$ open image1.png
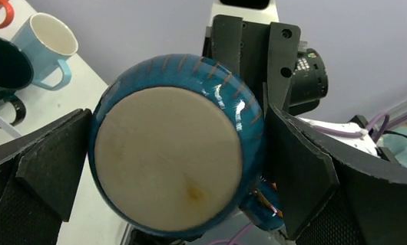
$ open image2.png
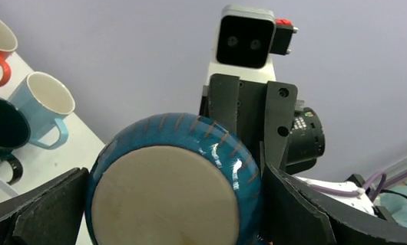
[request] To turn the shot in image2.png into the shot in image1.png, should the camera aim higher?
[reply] no
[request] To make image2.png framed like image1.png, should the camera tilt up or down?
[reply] down
